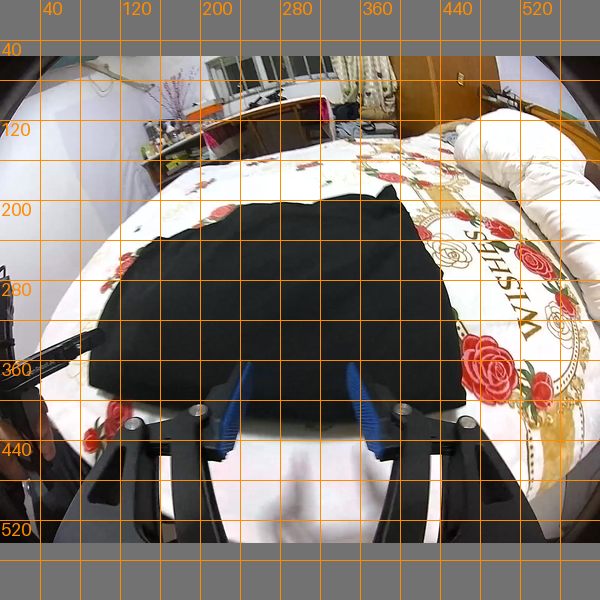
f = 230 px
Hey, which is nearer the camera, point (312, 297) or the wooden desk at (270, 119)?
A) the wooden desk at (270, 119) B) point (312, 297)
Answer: B
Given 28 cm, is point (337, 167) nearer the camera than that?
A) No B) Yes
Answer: A
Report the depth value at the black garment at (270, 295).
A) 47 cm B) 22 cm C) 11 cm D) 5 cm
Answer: B
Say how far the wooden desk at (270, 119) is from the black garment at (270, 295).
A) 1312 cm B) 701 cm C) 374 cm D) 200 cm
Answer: D
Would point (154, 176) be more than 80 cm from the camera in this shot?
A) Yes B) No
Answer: A
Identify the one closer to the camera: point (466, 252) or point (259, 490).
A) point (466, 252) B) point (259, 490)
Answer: B
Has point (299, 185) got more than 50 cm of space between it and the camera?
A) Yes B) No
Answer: A
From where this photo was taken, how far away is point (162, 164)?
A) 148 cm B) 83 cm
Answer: A
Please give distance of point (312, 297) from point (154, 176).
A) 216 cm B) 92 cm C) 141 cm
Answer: A
